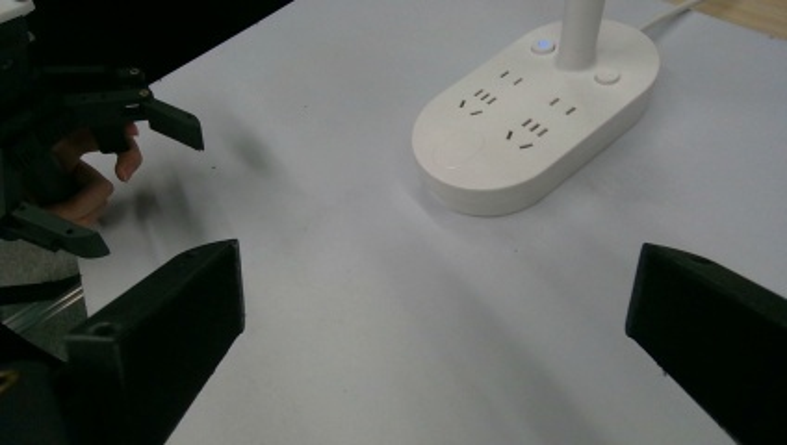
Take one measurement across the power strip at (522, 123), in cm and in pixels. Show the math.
Real span ≈ 17.6 cm
Endpoints: (429, 189), (645, 38)
Apparent span = sqrt((645 - 429)^2 + (189 - 38)^2) = 264 px
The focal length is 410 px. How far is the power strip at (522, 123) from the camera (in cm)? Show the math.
Depth = focal length * real span / apparent span = 410 * 17.6 / 264 = 27.3 cm
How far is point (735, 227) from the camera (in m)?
0.215
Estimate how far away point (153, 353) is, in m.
0.063
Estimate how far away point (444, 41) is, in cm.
36.4
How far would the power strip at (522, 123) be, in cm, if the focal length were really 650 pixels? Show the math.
Depth = focal length * real span / apparent span = 650 * 17.6 / 264 = 43.3 cm
